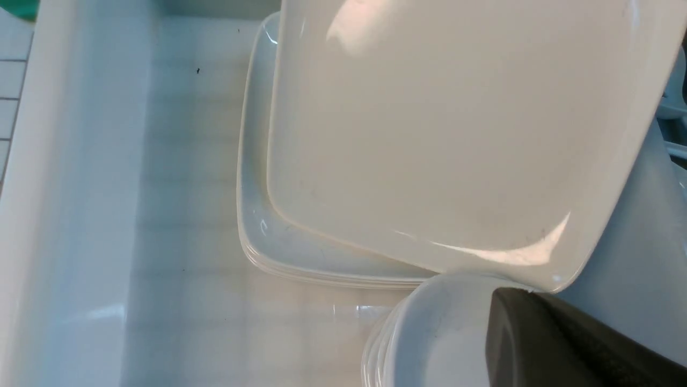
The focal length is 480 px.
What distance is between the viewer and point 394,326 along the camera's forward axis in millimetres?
294

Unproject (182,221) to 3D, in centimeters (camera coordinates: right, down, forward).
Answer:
(-13.3, 1.8, 39.6)

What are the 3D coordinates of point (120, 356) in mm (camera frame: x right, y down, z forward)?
(-161, 112, 349)

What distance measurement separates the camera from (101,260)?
0.36 metres

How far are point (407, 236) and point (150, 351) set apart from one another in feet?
0.68

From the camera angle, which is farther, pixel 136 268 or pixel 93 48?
pixel 136 268

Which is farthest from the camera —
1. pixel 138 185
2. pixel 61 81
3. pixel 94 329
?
pixel 138 185

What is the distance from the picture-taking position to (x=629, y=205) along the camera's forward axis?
1.073 ft

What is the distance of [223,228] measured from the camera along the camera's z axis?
39.9cm

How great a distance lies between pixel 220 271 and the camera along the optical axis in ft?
1.26

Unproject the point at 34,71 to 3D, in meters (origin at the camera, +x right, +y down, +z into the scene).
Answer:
(-0.178, -0.073, 0.279)

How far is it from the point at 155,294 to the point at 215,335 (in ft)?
0.18

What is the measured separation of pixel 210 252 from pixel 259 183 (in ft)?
0.25

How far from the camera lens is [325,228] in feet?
1.20

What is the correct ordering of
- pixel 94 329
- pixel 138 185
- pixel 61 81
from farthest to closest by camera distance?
pixel 138 185 > pixel 94 329 > pixel 61 81

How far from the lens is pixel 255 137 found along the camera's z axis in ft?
1.22

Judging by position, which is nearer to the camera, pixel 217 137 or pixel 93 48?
pixel 93 48

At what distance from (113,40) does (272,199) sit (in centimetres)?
16.2

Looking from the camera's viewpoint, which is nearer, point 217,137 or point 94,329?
point 94,329

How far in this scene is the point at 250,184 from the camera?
35.6 cm

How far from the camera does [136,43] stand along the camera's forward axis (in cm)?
40.6

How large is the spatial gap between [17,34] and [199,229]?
0.25 meters

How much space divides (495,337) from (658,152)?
0.29 metres
